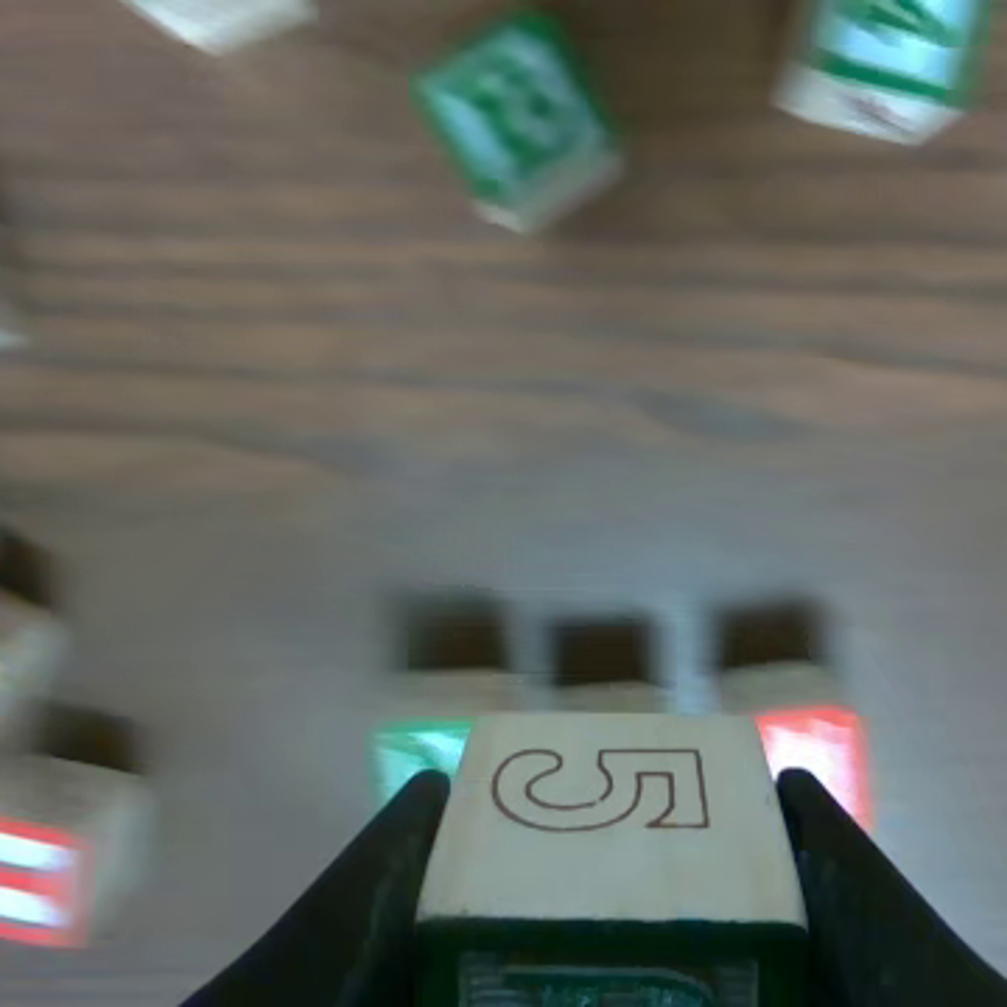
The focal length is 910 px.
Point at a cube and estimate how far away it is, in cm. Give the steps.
Position in the image: (43, 837)
Opposite edges: (21, 940), (57, 759)
Apparent span = sqrt((57 - 21)**2 + (940 - 759)**2) = 185 px
True span ~ 4.2 cm
Depth = focal length * true span / apparent span = 910 * 4.2 / 185 = 20.7 cm
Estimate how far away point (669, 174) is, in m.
0.21
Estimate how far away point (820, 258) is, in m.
0.21
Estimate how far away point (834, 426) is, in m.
0.22
